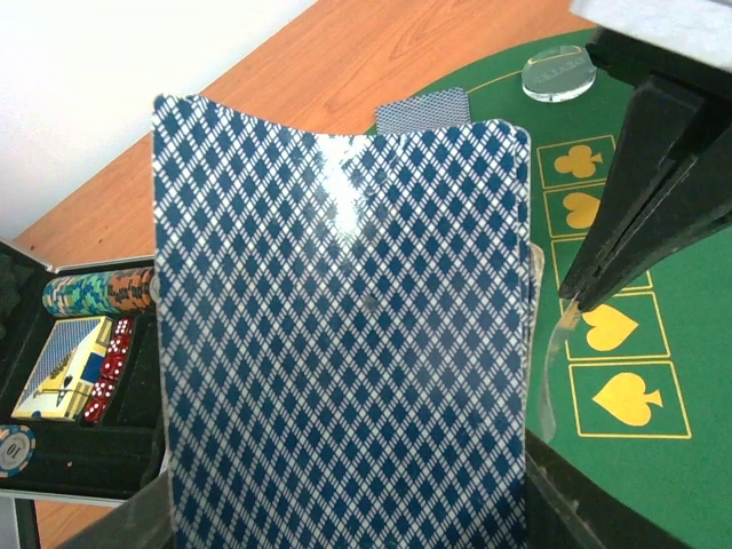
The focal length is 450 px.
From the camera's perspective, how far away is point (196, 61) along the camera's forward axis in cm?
57.4

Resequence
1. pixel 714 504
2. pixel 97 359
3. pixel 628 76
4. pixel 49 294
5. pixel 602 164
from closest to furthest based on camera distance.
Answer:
pixel 628 76 → pixel 714 504 → pixel 602 164 → pixel 97 359 → pixel 49 294

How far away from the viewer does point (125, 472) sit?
1.076 ft

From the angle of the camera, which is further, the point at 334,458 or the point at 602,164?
the point at 602,164

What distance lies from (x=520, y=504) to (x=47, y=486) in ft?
1.315

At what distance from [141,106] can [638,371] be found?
0.609m

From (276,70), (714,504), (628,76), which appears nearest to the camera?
(628,76)

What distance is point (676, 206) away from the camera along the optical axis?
0.444 ft

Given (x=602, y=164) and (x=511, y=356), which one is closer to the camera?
(x=511, y=356)

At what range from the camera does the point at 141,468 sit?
325 mm

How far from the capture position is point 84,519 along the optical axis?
0.340 m

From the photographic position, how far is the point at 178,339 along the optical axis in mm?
61

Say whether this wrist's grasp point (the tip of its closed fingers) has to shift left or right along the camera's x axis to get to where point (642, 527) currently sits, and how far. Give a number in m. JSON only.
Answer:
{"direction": "right", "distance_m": 0.032}

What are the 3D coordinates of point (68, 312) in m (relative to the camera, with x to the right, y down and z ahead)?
(-0.276, 0.034, 0.415)

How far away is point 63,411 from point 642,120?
0.428m

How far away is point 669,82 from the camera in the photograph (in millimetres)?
131

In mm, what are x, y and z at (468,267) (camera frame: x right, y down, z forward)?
(16, -1, 68)

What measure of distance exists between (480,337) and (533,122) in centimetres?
36.1

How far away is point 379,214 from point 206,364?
0.033 meters

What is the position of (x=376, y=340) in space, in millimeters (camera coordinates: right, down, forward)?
(2, 9, 66)

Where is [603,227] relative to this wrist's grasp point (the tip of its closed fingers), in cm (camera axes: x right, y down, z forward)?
(8.1, -5.2, 5.8)

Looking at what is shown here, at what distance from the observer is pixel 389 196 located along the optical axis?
7.0 centimetres

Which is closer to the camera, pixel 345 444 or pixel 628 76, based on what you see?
pixel 345 444

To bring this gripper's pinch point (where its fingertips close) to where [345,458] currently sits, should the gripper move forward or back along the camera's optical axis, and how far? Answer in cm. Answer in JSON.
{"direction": "back", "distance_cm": 3.1}

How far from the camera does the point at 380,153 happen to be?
0.072m

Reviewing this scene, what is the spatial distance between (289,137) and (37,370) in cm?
44.0

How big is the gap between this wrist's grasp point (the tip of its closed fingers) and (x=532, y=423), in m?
0.205
